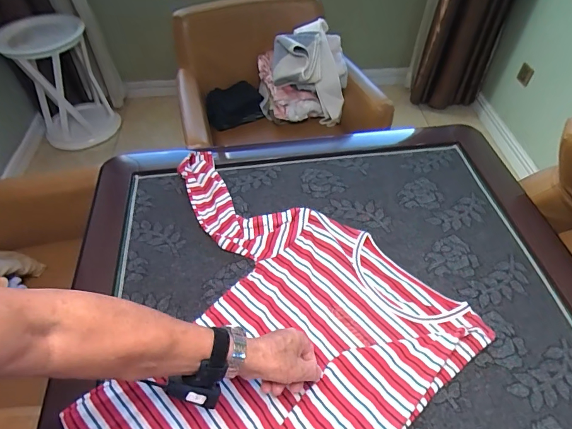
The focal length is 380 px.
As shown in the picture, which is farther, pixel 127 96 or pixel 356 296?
pixel 127 96

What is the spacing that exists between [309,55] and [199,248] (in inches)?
35.02

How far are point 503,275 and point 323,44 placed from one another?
1024 millimetres

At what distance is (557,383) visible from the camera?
0.59 metres

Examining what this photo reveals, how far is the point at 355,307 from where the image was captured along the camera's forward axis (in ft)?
2.22

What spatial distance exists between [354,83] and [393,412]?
1.15 meters

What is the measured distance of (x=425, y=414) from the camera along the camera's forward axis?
0.56 metres

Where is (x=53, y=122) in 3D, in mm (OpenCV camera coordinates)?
(-1243, -495, 2037)

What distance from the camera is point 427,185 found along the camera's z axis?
34.51 inches

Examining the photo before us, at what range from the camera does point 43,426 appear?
22.84 inches

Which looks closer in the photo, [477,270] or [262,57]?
[477,270]

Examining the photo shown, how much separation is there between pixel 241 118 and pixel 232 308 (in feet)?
3.25

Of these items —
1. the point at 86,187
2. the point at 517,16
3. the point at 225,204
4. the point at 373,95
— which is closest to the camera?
the point at 225,204

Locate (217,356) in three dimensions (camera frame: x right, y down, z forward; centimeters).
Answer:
(-8.5, 17.6, 47.0)

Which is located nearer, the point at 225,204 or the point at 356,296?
the point at 356,296

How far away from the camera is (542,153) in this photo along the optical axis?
208.7cm

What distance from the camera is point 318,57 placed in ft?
4.42

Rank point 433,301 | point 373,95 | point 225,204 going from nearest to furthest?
point 433,301 → point 225,204 → point 373,95

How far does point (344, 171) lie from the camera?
2.948 ft

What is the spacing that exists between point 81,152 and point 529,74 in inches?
93.08

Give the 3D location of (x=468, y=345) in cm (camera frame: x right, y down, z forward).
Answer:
(29.8, 21.4, 62.1)

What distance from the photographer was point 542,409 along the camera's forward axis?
1.873 feet

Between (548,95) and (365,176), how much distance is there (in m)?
1.57
